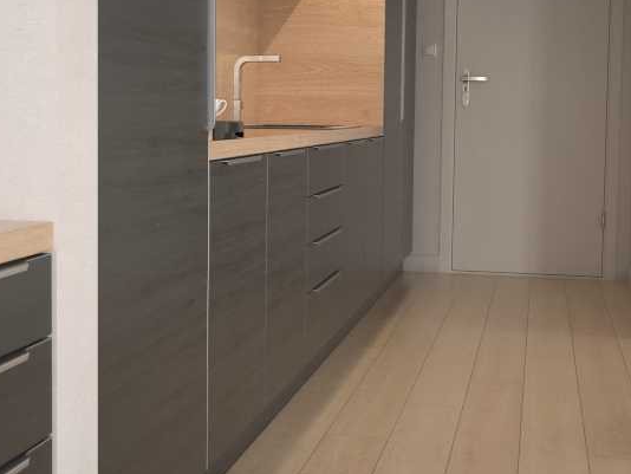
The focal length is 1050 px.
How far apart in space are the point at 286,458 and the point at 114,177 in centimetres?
127

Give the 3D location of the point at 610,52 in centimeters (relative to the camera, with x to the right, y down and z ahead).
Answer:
(161, -101, 573)

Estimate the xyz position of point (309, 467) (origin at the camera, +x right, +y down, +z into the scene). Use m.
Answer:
(-0.02, 0.59, 2.75)

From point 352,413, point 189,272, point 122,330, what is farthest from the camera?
point 352,413

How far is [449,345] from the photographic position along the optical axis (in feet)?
13.7

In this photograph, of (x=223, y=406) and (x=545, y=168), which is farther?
(x=545, y=168)

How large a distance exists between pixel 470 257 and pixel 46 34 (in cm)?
469

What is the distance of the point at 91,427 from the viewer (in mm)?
1727

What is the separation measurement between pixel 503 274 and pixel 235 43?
2.31 m

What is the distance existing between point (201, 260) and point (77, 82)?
73 centimetres

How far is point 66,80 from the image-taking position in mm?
1573

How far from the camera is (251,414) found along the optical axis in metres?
2.72

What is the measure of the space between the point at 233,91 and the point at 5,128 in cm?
272

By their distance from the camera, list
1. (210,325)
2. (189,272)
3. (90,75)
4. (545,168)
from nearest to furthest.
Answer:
(90,75) → (189,272) → (210,325) → (545,168)

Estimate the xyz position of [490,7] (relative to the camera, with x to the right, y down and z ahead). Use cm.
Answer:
(98, -129, 583)

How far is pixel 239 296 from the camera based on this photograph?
2.57 meters

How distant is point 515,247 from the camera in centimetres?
596

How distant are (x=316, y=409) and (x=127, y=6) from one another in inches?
69.8

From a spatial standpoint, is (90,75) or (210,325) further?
(210,325)

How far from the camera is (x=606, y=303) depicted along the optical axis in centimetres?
516

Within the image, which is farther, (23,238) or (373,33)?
(373,33)

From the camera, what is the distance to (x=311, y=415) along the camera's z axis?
321 centimetres

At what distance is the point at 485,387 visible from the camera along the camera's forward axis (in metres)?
3.57
